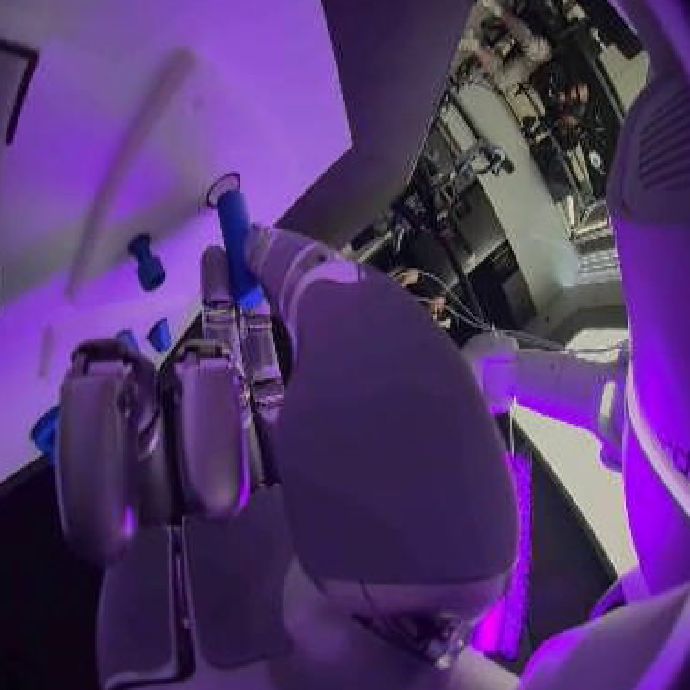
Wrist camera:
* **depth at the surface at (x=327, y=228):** 36.7 centimeters
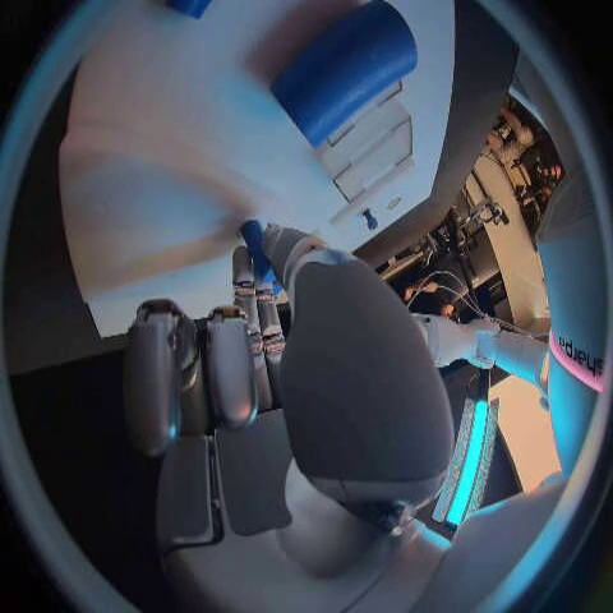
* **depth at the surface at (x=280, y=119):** 7.2 centimeters
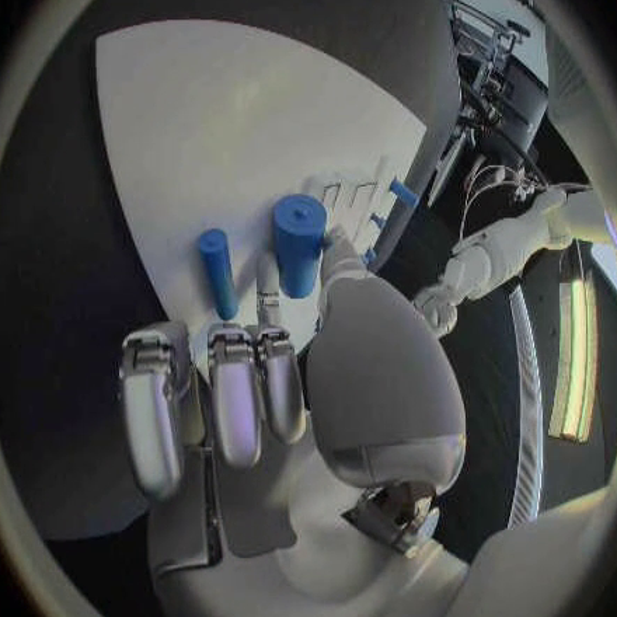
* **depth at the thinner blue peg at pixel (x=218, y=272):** 8.7 centimeters
